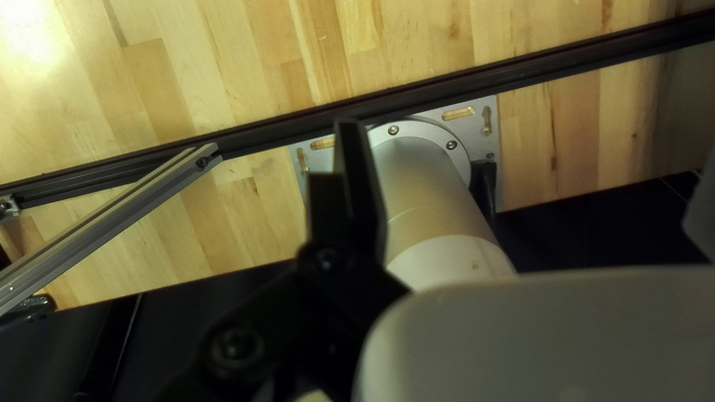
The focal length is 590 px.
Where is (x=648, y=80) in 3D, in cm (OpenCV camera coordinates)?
(24.8, -10.5, 53.3)

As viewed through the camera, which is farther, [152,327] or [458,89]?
[152,327]

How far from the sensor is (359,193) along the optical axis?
0.115 metres

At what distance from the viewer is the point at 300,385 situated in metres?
0.104

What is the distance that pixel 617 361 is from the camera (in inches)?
2.81

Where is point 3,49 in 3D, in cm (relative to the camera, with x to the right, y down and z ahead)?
(-28.2, -12.1, 43.4)

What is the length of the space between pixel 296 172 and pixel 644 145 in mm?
319

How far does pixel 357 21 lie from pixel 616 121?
25.4 cm

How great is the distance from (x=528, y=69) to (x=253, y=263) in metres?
0.313

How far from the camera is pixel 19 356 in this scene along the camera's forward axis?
77.4cm

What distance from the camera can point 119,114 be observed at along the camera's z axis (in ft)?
1.576

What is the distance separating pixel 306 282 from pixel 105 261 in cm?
52.3

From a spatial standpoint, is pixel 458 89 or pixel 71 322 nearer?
pixel 458 89

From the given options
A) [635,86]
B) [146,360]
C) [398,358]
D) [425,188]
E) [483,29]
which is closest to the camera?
[398,358]

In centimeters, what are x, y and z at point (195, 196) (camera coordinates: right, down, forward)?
(-15.0, -0.4, 53.6)

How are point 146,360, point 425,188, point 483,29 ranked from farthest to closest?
point 146,360, point 483,29, point 425,188

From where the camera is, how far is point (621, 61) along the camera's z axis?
51.2cm

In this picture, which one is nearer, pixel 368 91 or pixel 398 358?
pixel 398 358

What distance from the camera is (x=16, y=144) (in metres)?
0.480

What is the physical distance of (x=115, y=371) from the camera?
0.830 meters

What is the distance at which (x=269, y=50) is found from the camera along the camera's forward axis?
0.470 meters

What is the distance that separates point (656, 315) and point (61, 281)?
1.956 ft

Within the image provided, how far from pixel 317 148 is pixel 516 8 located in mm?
199
